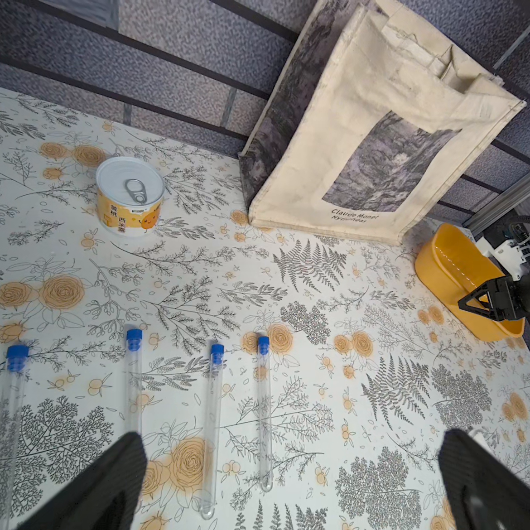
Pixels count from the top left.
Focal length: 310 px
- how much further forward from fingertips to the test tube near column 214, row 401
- 185 millimetres
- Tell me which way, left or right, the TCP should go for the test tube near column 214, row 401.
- left
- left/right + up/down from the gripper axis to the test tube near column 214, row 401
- left 86 millimetres, down 193 millimetres
